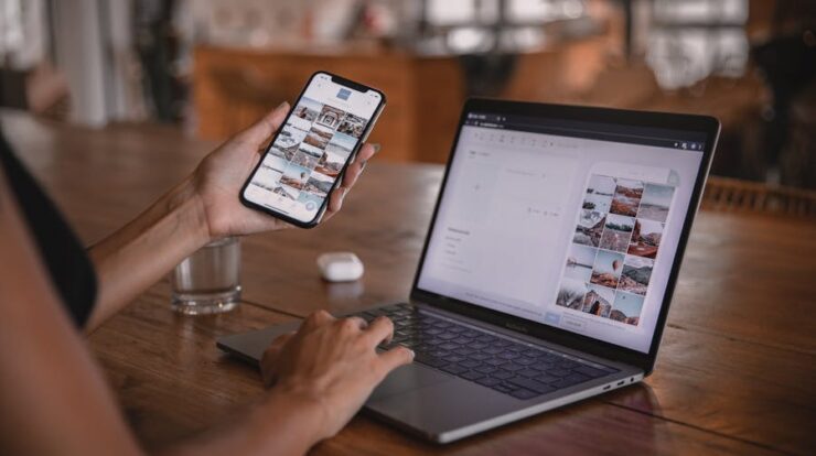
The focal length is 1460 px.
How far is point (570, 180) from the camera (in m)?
1.209
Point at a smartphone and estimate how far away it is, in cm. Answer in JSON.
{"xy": [313, 149], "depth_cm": 126.7}
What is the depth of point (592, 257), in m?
1.177
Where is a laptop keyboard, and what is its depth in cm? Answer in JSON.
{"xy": [485, 354], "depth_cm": 115.5}
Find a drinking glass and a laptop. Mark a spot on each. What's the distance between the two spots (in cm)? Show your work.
Drinking glass: at (208, 279), depth ≈ 132.3 cm
Laptop: at (539, 262), depth ≈ 121.2 cm
Gap across the image ≈ 29.1 cm
Depth gap = 132.3 − 121.2 = 11.1 cm
Straight-line distance = √(gap across the image² + depth gap²) = √(29.1² + 11.1²) = 31.1 cm
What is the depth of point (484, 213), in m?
1.267
